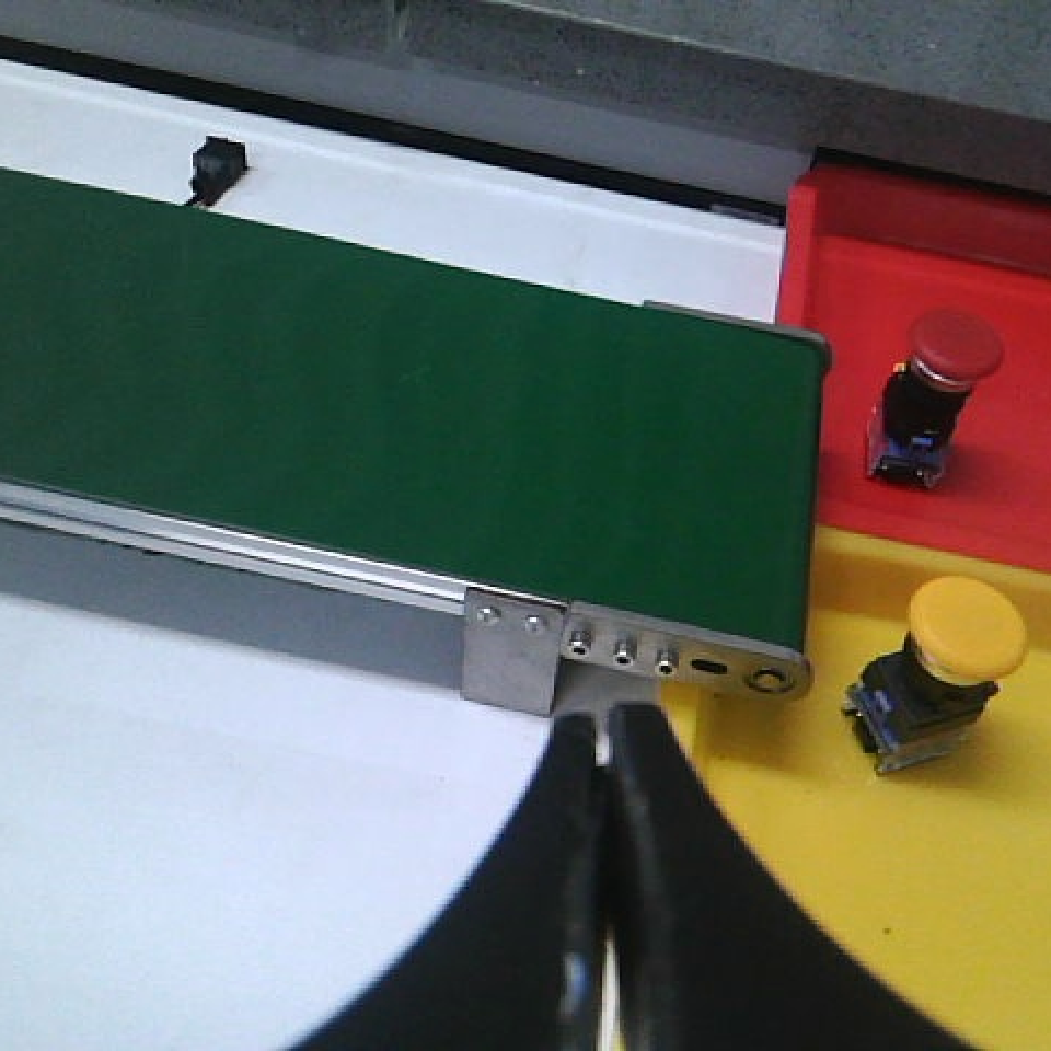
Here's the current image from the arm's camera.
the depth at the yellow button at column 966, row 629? Around 34.0 cm
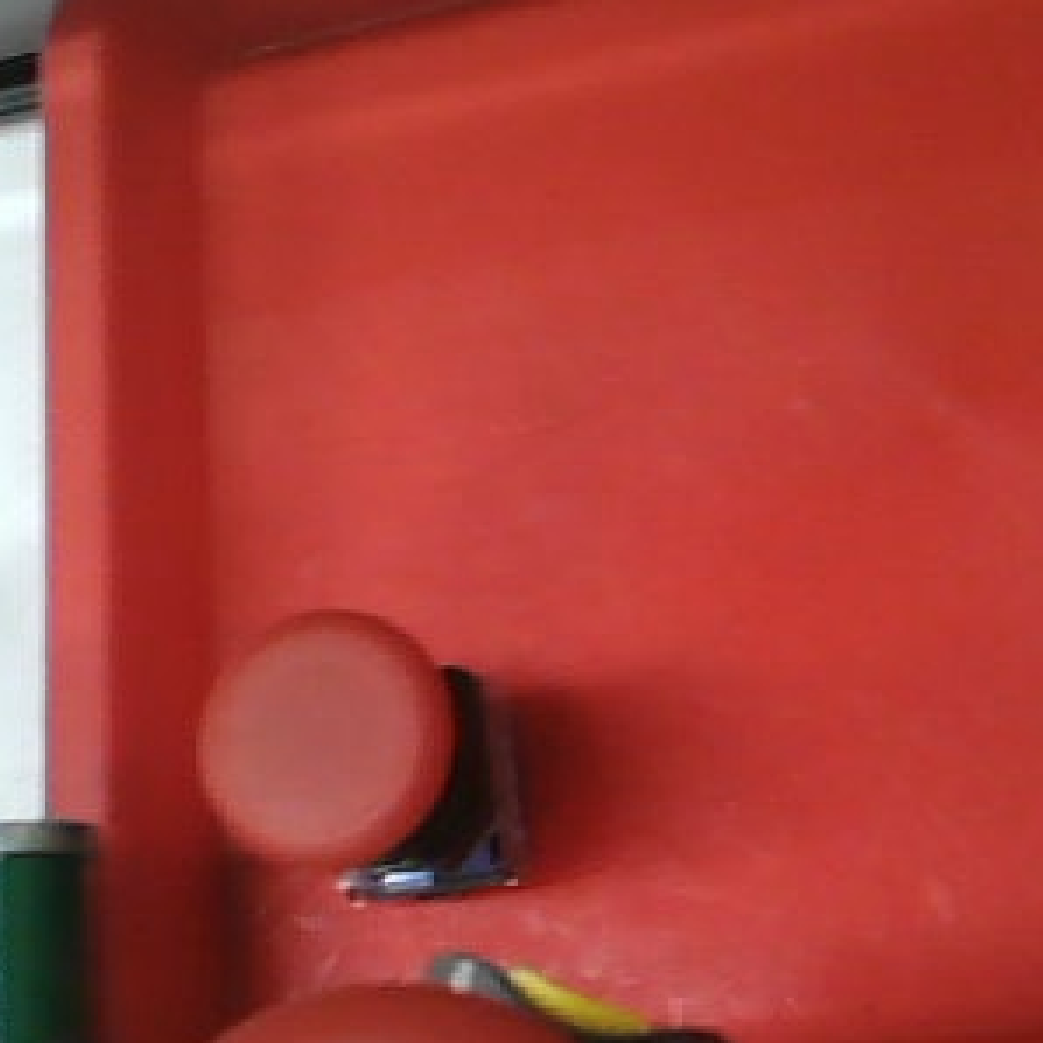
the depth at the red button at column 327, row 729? Around 24.3 cm
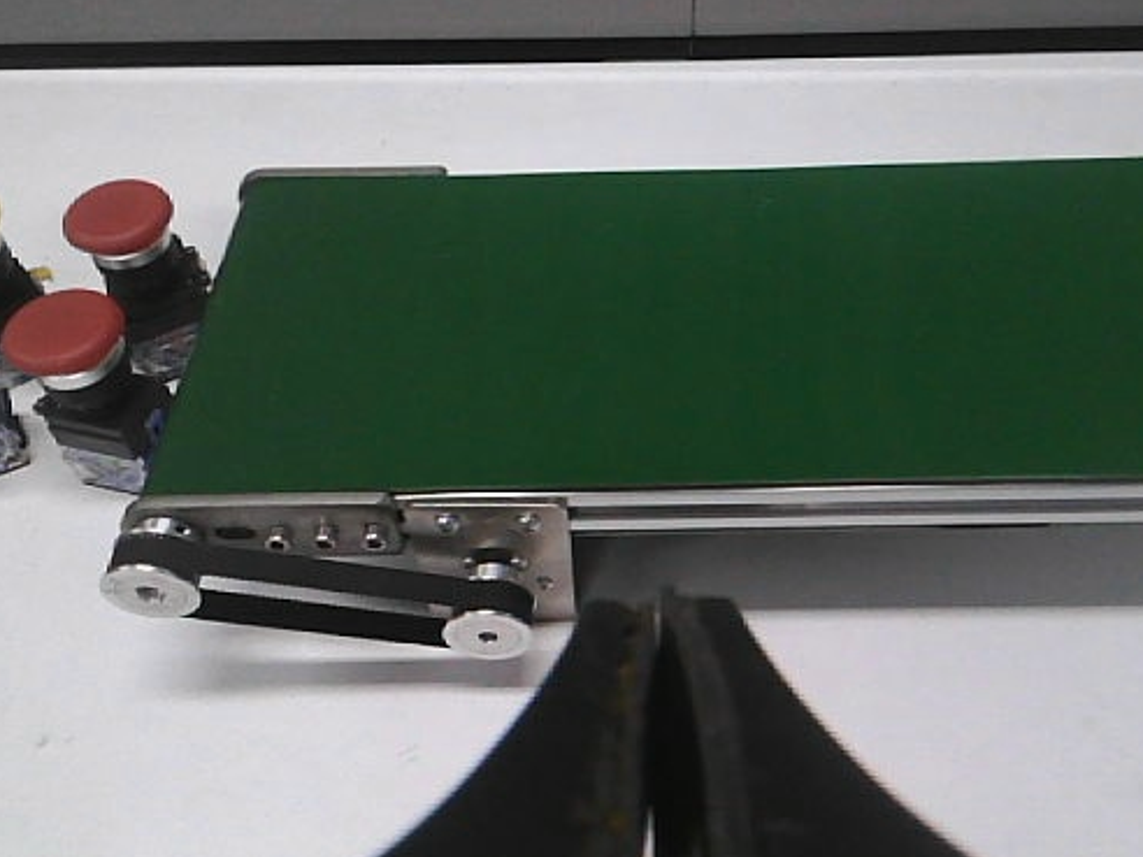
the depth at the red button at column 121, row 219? Around 41.6 cm
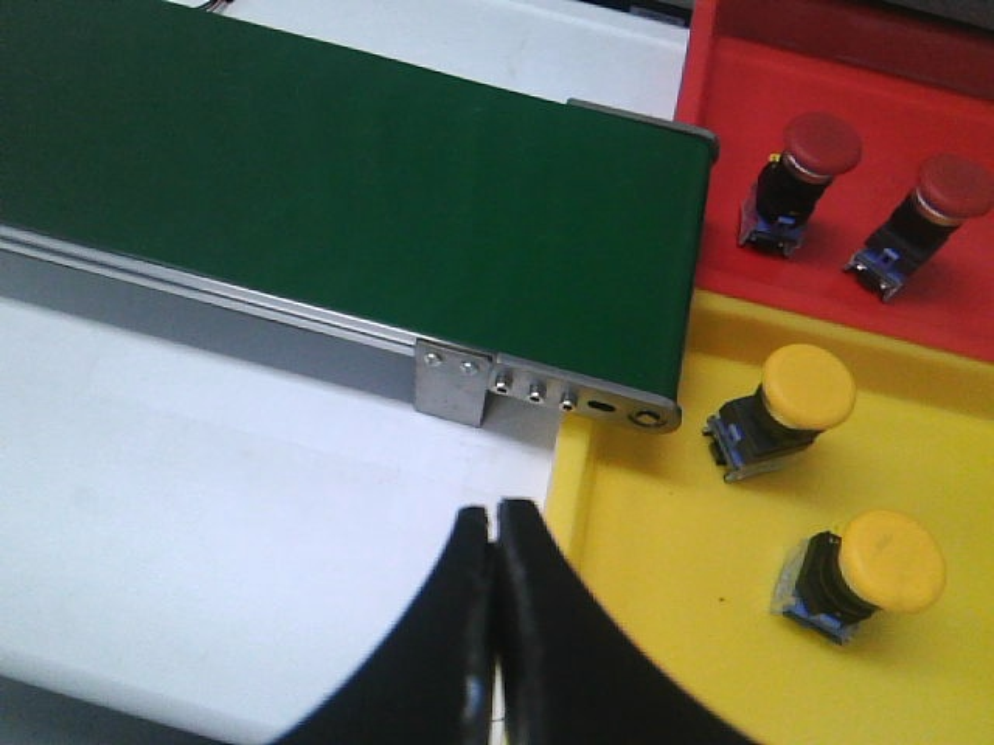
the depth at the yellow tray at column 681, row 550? Around 34.6 cm
